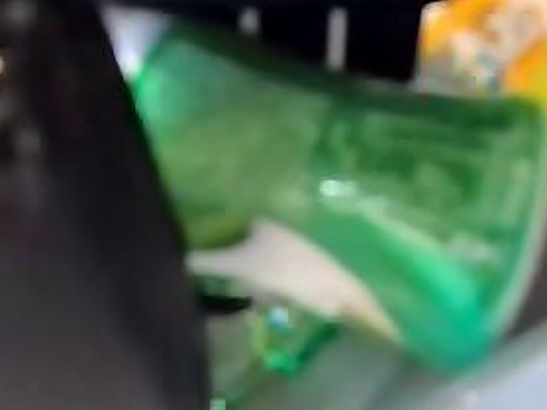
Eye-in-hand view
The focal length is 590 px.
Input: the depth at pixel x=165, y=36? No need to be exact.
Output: roughly 8cm
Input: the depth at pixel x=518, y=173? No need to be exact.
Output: roughly 8cm
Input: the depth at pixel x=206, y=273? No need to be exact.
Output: roughly 8cm
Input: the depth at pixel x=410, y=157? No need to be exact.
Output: roughly 8cm
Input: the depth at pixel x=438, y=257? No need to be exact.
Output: roughly 8cm
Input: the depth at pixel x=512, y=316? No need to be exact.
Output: roughly 9cm
